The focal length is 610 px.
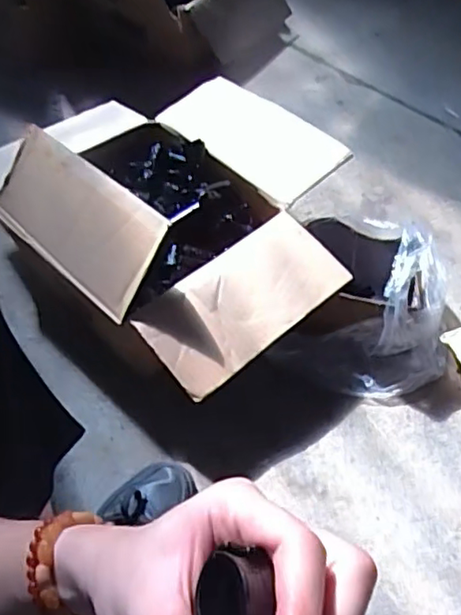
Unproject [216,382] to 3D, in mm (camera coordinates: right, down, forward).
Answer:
(-16, 87, 709)

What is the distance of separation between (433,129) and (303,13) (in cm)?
57.8

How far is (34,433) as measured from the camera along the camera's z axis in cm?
51.9

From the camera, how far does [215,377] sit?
71.1 centimetres

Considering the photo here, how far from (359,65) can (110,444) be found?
0.98 meters

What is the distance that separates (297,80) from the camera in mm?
1281

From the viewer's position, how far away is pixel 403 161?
3.468ft

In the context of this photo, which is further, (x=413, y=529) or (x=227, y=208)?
(x=227, y=208)

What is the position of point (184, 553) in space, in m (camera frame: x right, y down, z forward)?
(-0.017, 0.092, 0.228)

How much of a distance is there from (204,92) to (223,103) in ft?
0.12

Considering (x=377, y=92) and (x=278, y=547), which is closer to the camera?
(x=278, y=547)

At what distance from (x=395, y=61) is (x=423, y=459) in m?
0.93

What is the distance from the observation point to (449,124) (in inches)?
45.21

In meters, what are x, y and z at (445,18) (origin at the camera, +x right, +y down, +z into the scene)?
(0.488, -0.656, 1.357)

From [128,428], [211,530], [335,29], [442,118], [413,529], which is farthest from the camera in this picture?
[335,29]

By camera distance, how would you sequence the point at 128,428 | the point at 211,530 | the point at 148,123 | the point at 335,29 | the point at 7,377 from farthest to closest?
the point at 335,29, the point at 148,123, the point at 128,428, the point at 7,377, the point at 211,530

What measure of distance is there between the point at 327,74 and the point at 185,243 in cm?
65.8

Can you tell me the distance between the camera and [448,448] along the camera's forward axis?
73.5 cm

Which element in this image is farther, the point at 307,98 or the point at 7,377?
the point at 307,98

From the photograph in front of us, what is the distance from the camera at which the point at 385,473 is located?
0.72 meters

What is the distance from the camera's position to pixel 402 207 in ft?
3.30

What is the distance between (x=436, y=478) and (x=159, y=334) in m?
0.37

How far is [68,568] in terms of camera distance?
27.7cm
